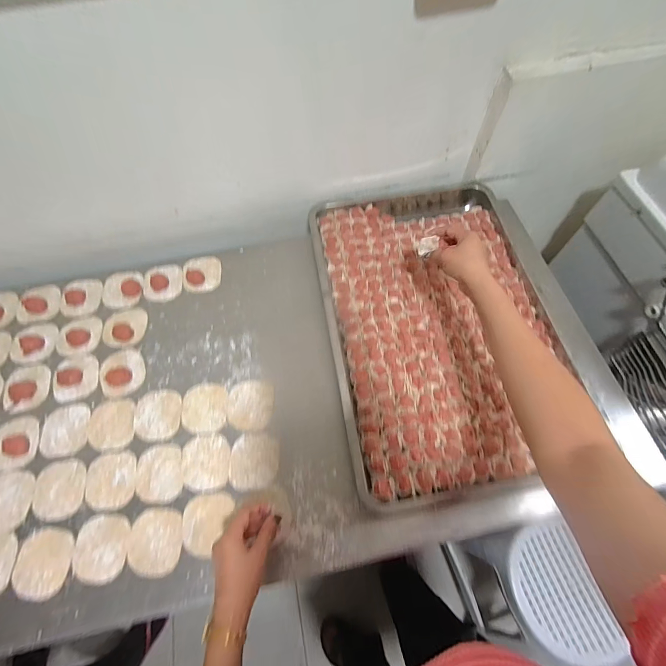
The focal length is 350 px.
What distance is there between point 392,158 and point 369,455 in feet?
1.886

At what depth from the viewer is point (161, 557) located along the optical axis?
1.631 feet

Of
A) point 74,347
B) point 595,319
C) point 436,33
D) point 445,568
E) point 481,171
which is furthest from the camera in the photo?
point 445,568

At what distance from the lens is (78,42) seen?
0.602 m

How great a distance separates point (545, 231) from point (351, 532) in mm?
878

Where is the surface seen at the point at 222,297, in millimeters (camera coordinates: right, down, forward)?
(-219, -70, 685)

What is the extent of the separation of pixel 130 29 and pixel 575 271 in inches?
43.32

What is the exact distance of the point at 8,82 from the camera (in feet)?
1.939

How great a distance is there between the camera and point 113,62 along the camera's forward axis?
2.034 feet

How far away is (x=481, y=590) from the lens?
1.145 meters

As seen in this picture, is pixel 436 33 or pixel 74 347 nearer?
pixel 436 33

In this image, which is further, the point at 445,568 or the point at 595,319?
the point at 445,568

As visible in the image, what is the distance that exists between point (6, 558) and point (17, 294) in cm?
47.4

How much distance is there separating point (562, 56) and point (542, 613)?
1.063 m

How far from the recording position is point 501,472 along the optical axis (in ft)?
1.674

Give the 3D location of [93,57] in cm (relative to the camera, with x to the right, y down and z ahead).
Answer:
(-41.9, -48.2, 60.7)

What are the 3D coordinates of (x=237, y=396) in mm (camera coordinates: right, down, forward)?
(-164, 109, 598)

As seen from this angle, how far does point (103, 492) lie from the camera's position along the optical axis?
1.763 feet

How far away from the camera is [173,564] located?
1.622 feet

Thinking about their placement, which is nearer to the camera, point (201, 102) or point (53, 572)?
point (53, 572)

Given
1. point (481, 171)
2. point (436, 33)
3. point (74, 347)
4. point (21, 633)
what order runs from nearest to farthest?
point (21, 633) → point (436, 33) → point (74, 347) → point (481, 171)

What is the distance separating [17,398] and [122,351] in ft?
0.603

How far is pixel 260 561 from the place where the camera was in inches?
16.43
